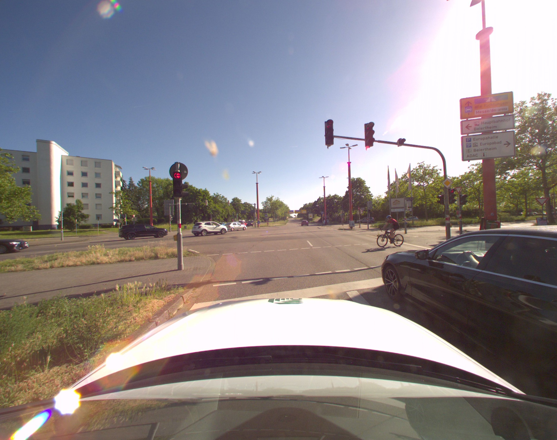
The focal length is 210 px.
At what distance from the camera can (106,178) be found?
56.5 m

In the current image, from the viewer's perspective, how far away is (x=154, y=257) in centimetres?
941

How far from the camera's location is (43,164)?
4755cm

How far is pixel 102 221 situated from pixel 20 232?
14689 millimetres

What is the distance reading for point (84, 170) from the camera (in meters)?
54.1

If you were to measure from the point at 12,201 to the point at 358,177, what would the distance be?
7753 cm

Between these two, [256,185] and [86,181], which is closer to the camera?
[256,185]

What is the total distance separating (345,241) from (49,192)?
221 feet

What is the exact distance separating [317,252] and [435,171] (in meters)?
35.5

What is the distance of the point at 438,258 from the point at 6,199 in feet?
188

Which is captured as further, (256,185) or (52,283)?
(256,185)

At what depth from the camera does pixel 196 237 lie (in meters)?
21.3

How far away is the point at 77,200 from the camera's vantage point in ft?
147

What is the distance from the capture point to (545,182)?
74.6 feet

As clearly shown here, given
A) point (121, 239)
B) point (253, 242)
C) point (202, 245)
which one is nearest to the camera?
point (202, 245)

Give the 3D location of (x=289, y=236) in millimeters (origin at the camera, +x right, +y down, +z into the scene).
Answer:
(680, 1636, 19983)

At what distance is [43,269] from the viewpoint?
25.1ft

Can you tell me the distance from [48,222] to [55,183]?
9.09 meters

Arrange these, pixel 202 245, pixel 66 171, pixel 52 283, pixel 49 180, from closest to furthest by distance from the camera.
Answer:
pixel 52 283
pixel 202 245
pixel 49 180
pixel 66 171

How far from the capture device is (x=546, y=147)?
20.2m

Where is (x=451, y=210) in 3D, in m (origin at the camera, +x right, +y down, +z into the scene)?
(60.48, -3.04, 74.37)

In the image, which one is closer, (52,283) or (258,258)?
(52,283)

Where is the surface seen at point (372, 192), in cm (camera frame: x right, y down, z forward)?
(2816, -828, 6552)
